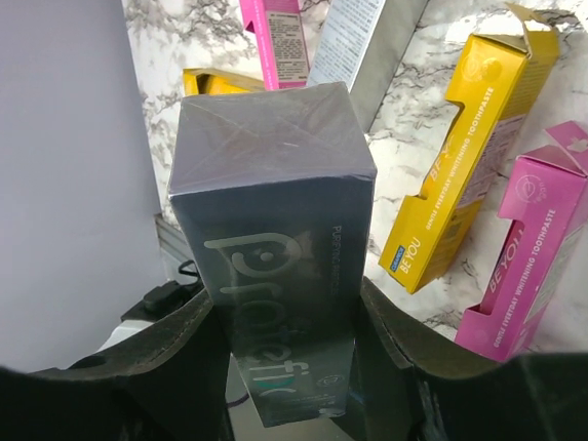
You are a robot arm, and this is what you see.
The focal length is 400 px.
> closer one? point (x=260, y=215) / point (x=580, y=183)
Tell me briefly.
Between point (x=260, y=215) and point (x=580, y=183), the one more in the foreground is point (x=260, y=215).
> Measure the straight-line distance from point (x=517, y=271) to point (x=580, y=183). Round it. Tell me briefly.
The distance from point (x=517, y=271) to point (x=580, y=183) is 5 cm.
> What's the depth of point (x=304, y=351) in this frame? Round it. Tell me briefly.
The distance from the camera to point (x=304, y=351) is 14 cm.
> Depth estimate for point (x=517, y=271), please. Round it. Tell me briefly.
The camera sees point (x=517, y=271) at a depth of 20 cm.
